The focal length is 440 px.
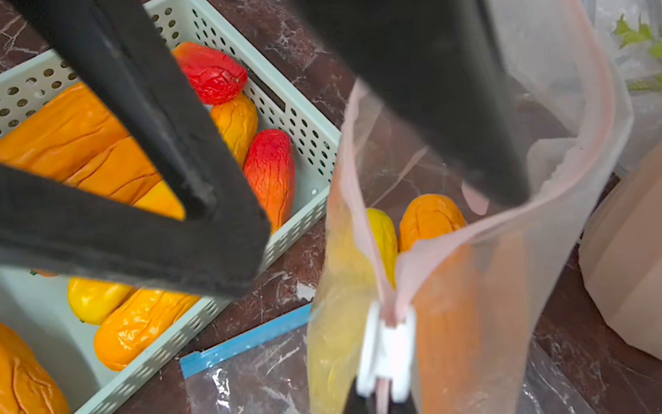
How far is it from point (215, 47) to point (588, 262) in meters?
0.435

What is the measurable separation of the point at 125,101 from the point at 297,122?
1.145 feet

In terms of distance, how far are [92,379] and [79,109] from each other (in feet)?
0.688

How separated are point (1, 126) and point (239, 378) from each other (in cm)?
29.3

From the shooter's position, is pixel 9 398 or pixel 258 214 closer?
pixel 258 214

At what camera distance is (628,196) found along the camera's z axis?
357 mm

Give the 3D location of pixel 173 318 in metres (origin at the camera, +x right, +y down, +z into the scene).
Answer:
(-0.116, 0.075, 0.361)

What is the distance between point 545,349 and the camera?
420 mm

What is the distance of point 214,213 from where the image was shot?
0.084 m

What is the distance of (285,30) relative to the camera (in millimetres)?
534

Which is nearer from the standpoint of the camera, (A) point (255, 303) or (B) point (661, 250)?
(B) point (661, 250)

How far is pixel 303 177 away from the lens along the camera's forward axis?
0.459 metres

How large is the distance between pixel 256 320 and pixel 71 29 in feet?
1.162

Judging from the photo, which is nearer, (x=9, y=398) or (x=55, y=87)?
(x=9, y=398)

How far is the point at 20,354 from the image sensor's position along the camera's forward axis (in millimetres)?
351

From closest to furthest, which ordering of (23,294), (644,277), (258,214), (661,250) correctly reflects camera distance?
(258,214) → (661,250) → (644,277) → (23,294)

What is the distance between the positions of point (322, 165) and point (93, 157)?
20.3cm

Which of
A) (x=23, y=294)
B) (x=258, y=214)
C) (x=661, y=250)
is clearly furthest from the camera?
(x=23, y=294)

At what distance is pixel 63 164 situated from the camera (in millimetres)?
403

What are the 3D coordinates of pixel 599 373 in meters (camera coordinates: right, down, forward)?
(0.256, 0.145, 0.416)

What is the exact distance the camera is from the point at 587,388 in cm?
41.1

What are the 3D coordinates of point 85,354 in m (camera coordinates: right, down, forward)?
(-0.191, 0.105, 0.389)

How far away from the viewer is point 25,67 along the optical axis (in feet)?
1.278
